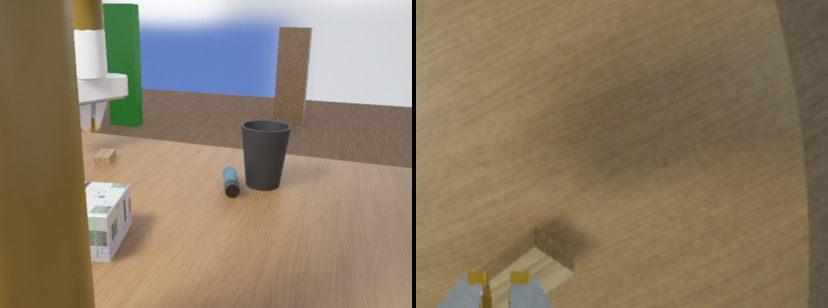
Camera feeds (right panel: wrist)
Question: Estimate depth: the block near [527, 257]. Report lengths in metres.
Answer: 0.163 metres

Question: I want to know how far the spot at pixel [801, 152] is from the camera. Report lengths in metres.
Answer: 0.187 metres

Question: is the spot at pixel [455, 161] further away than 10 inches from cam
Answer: nope

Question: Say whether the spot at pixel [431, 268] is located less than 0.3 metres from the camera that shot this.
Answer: yep

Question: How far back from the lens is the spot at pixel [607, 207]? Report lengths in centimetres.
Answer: 17.6 centimetres

